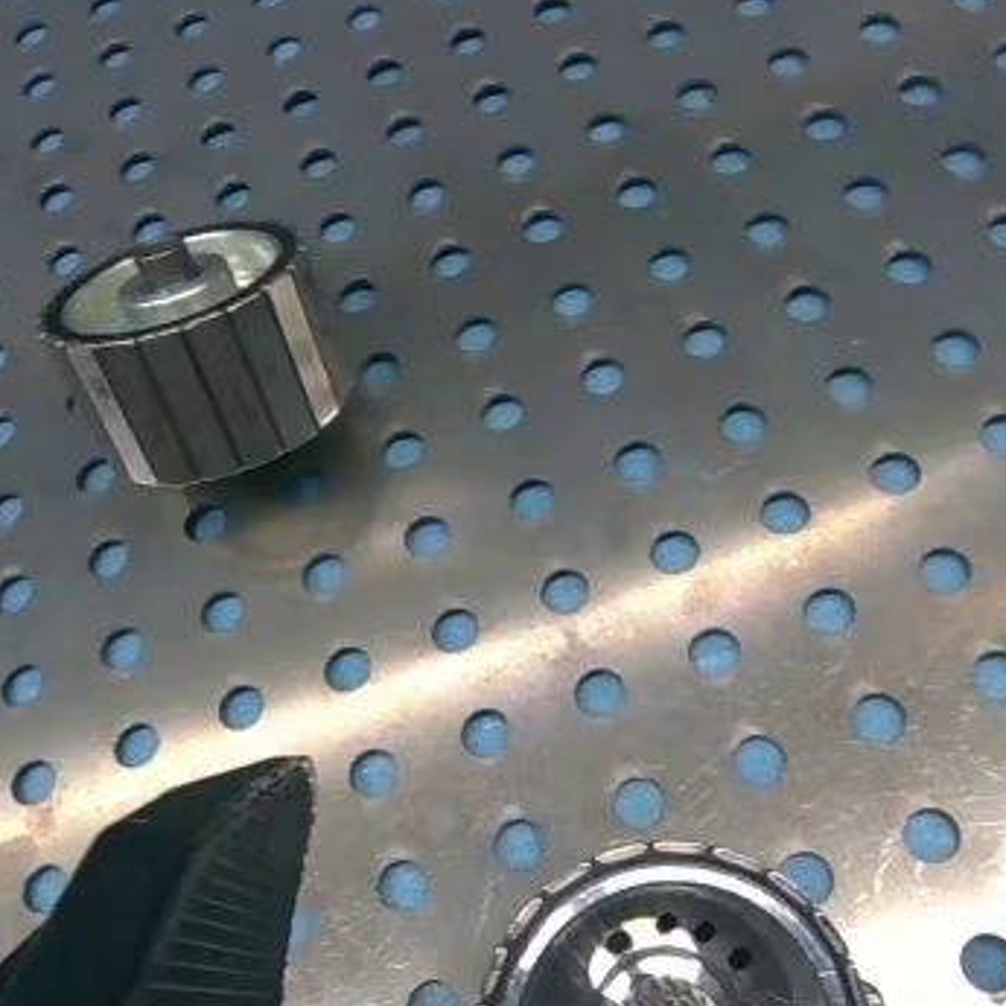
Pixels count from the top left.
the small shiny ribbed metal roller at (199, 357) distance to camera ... 18.4 centimeters
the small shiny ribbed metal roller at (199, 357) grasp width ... 3.9 centimeters
